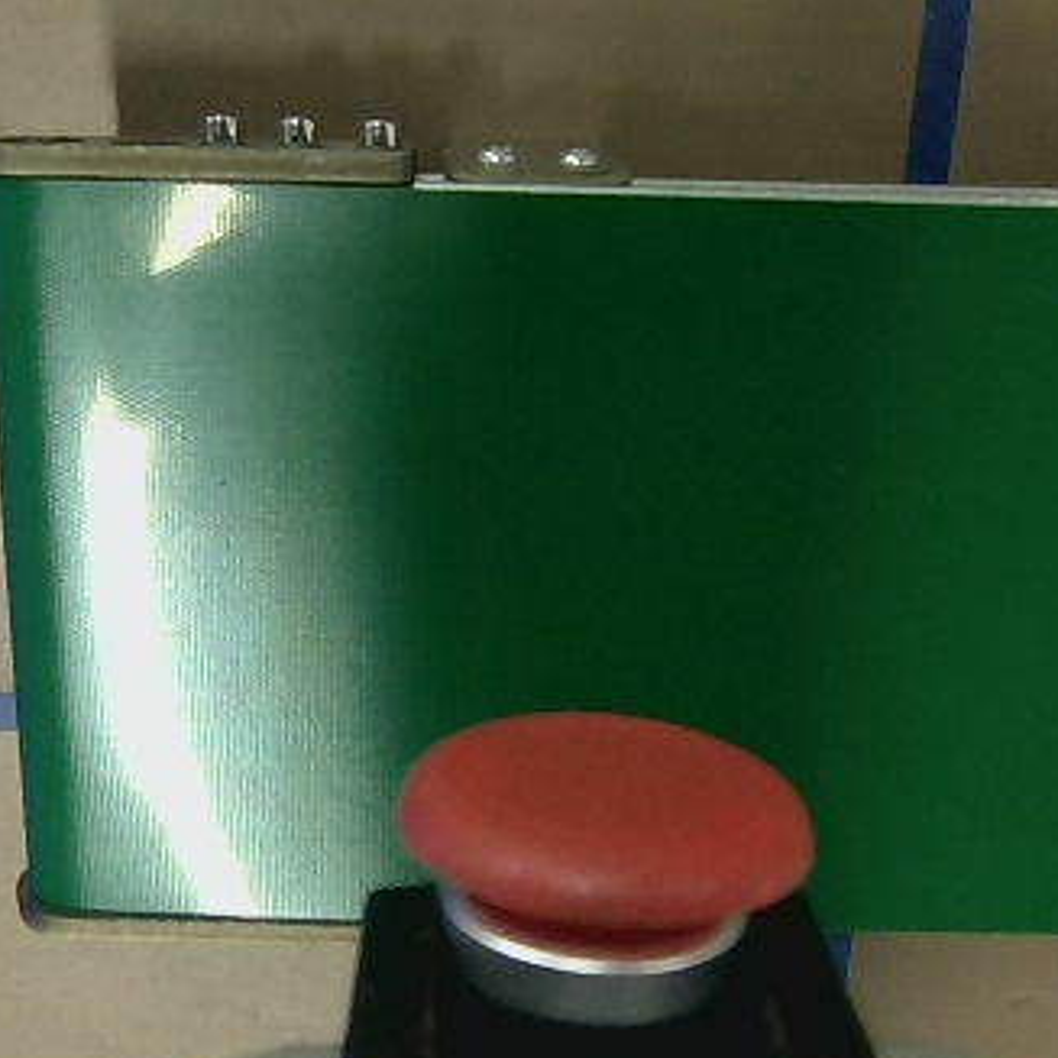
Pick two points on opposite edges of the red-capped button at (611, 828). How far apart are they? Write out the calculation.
Real size ≈ 4.2 cm
Opposite edges: (399, 828), (810, 828)
Apparent size = 810 - 399 = 411 px
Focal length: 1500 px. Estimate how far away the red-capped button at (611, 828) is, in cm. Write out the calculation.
Depth = focal length × real size / apparent size = 1500 × 4.2 / 411 = 15.3 cm
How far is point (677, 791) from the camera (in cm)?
15.6
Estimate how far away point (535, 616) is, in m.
0.289
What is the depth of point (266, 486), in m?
0.282
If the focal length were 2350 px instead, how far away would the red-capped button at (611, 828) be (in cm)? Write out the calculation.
Depth = focal length × real size / apparent size = 2350 × 4.2 / 411 = 24.0 cm
